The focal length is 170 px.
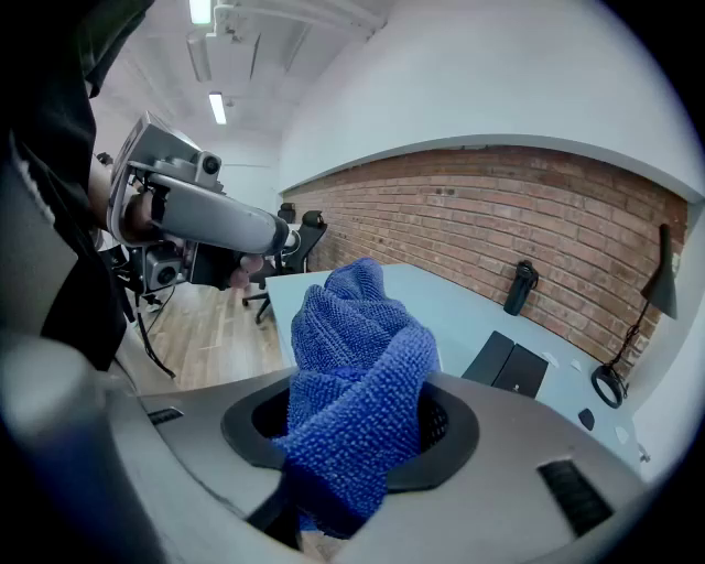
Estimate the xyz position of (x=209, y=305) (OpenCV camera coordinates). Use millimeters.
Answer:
(-1608, 293, 1522)

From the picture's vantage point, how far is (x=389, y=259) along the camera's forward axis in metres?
1.149

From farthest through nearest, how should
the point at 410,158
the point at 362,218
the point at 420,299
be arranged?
1. the point at 362,218
2. the point at 410,158
3. the point at 420,299

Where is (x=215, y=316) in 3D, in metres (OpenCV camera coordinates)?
(-1.392, 0.376, 1.383)

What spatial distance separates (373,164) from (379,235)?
22.68 inches

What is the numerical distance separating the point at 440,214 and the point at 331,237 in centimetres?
129.3

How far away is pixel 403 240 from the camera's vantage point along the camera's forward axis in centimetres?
102.5

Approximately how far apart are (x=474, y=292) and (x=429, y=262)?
0.295 metres

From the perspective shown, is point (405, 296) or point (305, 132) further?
point (305, 132)

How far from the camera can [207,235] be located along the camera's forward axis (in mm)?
69

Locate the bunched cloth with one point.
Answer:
(358, 386)

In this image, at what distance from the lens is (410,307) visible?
0.501 metres

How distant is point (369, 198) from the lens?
4.088ft

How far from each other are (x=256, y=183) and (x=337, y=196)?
2.892 meters

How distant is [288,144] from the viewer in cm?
278.8

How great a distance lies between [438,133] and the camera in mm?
574

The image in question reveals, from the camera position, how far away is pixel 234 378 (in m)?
0.861

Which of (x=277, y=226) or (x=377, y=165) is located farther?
(x=377, y=165)
